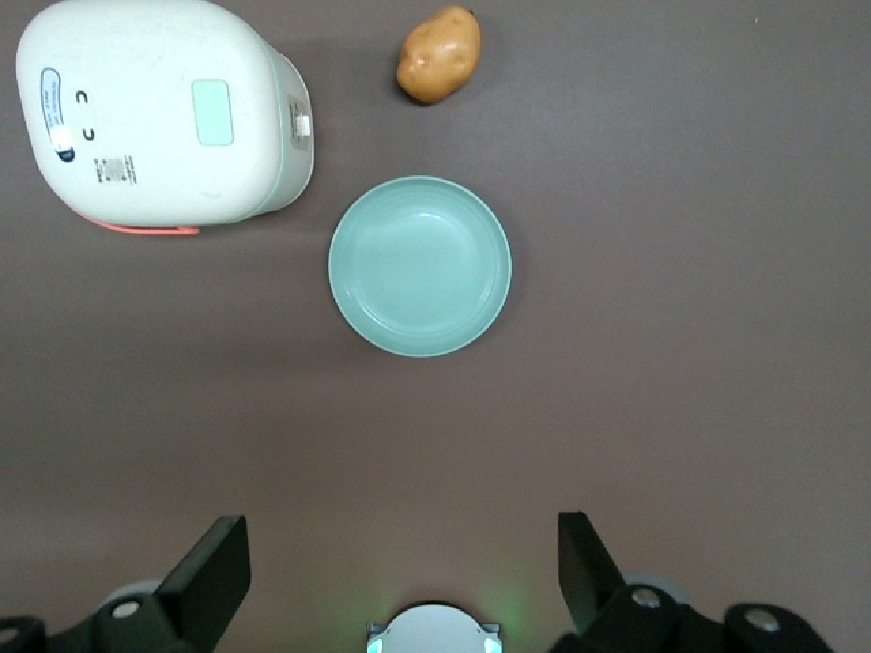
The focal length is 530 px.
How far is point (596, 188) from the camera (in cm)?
56.7
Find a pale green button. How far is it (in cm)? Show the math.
Location: (212, 114)
Edge pixels: (209, 79), (215, 144)
Span in pixels = √((215 - 209)² + (144 - 79)²) = 65 px
True span ≈ 4.4 cm
Distance from the camera = focal length × true span / span in pixels = 530 × 4.4 / 65 = 35.9 cm
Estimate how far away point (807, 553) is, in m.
0.691
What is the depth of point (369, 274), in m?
0.587
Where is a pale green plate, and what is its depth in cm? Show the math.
Location: (418, 250)
Edge pixels: (328, 266), (511, 266)
Span in pixels = 511 - 328 = 183 px
True span ≈ 19.9 cm
Distance from the camera = focal length × true span / span in pixels = 530 × 19.9 / 183 = 57.6 cm
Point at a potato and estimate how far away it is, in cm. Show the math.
Location: (440, 55)
Edge pixels: (399, 83), (479, 29)
Span in pixels = √((479 - 399)² + (83 - 29)²) = 97 px
True span ≈ 8.9 cm
Distance from the camera = focal length × true span / span in pixels = 530 × 8.9 / 97 = 48.6 cm
